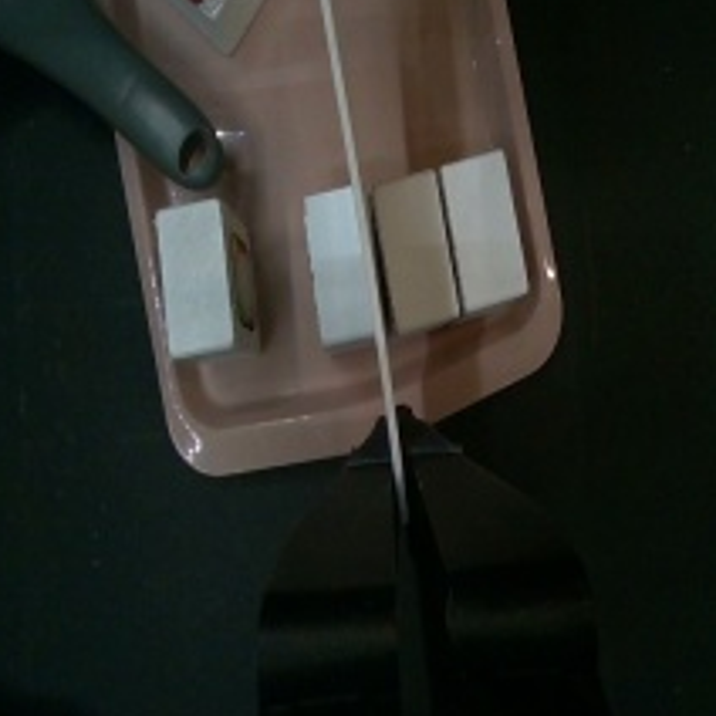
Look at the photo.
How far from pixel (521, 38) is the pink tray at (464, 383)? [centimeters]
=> 10.9 centimeters
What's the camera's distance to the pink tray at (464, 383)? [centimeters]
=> 19.8 centimeters
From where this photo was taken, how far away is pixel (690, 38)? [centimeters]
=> 20.8 centimeters
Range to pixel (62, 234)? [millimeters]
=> 216 millimeters
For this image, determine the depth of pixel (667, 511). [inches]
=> 8.1 inches
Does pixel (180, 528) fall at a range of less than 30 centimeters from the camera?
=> yes
